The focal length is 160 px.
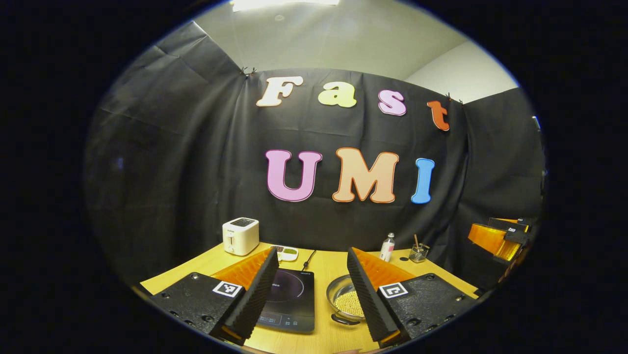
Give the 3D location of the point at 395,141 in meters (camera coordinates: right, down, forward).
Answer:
(0.466, -0.245, 0.782)

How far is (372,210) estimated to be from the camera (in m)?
0.798

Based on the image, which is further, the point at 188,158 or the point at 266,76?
the point at 266,76

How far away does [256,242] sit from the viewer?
2.520 ft

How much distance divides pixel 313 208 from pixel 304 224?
121mm

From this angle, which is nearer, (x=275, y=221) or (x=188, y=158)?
(x=188, y=158)

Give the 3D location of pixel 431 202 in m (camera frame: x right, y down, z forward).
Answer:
(0.698, 0.157, 0.724)

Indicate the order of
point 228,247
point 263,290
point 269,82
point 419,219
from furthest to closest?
point 269,82 → point 419,219 → point 228,247 → point 263,290

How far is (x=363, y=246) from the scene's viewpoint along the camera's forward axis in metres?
0.813

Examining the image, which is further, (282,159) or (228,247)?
(282,159)

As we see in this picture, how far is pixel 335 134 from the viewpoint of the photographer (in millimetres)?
822

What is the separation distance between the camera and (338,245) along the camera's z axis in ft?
2.706

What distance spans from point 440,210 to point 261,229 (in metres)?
1.108

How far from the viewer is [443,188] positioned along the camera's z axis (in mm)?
718

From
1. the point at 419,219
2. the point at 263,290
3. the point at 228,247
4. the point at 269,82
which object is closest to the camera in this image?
the point at 263,290

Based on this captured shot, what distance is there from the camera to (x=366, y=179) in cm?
78.8

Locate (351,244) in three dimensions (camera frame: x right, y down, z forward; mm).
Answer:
(216, 429, 820)

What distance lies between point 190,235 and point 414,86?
1.854m

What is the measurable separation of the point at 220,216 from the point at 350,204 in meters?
0.780

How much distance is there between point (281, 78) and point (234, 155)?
72.2cm

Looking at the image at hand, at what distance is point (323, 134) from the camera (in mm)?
830

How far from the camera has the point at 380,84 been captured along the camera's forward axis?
2.708ft

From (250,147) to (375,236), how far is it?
94.7 cm
